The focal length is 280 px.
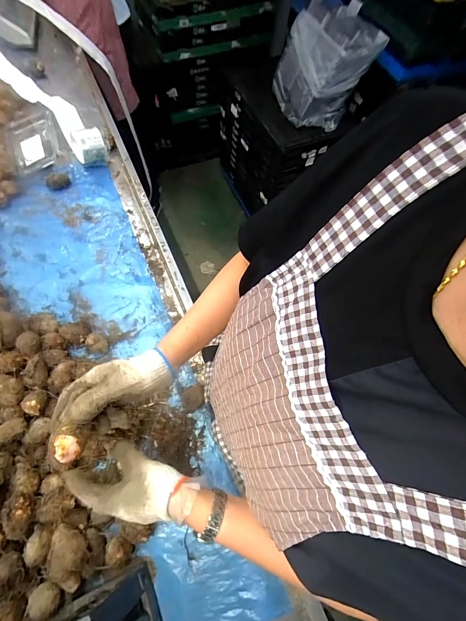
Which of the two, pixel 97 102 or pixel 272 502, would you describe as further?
pixel 97 102

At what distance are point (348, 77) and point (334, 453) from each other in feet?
3.981

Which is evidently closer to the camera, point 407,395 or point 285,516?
point 407,395

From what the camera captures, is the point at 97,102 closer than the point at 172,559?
No

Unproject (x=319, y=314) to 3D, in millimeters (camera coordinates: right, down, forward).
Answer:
(70, 5, 236)

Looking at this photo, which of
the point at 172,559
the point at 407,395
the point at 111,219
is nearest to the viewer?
the point at 407,395

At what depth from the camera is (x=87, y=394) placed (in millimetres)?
304

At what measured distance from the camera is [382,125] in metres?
0.216

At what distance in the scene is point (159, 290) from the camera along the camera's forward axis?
64.3 cm

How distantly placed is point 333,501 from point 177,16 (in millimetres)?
1490

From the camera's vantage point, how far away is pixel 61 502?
41.6 cm

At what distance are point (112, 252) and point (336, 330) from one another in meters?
0.603

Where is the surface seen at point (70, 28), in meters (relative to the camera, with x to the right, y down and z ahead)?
(-0.508, -0.868, 0.887)

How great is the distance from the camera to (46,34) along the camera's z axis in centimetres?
89.5

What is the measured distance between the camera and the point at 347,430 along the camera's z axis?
207 mm

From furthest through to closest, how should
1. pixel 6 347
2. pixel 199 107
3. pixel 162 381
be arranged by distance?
pixel 199 107, pixel 6 347, pixel 162 381

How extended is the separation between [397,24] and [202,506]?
1434 mm

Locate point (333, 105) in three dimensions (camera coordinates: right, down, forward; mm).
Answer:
(365, -755, 1113)

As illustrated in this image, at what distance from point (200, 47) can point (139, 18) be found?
308 mm

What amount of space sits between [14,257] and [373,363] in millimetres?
773

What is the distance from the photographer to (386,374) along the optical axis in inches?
7.17

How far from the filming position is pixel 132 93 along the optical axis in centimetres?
110.4

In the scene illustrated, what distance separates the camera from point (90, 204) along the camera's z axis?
71.8 centimetres
